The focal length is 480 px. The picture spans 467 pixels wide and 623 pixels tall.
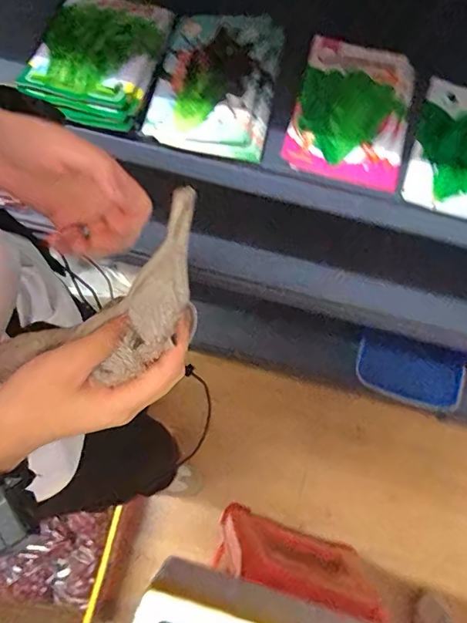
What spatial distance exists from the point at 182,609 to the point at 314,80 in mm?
654

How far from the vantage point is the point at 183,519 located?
1.31m

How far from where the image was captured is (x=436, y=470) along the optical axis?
4.274 ft

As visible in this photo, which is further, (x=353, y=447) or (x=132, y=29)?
(x=353, y=447)

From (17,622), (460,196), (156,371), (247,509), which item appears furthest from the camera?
(247,509)

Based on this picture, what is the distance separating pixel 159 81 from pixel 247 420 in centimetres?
104.9

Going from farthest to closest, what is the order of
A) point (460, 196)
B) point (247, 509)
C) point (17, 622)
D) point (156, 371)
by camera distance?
point (247, 509), point (17, 622), point (460, 196), point (156, 371)

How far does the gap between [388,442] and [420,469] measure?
0.348 ft

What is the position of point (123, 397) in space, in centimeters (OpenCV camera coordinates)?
(-6.5, 5.1, 28.0)

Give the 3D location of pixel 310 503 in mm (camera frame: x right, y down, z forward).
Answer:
(210, 527, 1303)

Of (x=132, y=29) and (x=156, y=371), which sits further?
(x=132, y=29)

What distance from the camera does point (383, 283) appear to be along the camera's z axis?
894mm

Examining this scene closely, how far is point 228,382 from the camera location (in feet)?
4.80

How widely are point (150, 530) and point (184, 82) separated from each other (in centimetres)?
114.8

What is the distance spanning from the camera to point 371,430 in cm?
138.6

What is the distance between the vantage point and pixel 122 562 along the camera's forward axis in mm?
1266

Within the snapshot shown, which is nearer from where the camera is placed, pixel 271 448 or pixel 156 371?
pixel 156 371

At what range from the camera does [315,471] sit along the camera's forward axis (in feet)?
4.41

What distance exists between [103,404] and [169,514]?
3.837 ft

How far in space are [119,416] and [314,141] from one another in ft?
1.38

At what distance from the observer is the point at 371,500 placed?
4.228 feet

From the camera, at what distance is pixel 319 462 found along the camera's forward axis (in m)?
1.36

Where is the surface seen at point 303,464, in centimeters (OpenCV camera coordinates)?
(19.9, 43.7, 135.6)
